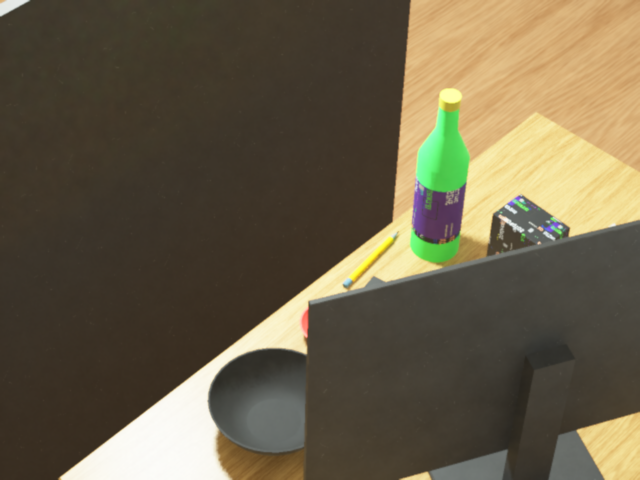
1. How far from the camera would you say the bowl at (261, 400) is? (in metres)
2.13 m.
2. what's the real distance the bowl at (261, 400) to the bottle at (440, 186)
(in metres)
0.41 m.
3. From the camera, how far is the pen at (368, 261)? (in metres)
2.31 m.
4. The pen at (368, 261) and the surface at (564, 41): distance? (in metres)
1.89 m.
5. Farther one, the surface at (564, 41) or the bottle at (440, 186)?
The surface at (564, 41).
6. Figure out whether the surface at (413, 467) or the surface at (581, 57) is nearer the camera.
The surface at (413, 467).
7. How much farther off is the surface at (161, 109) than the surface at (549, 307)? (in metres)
0.50 m.
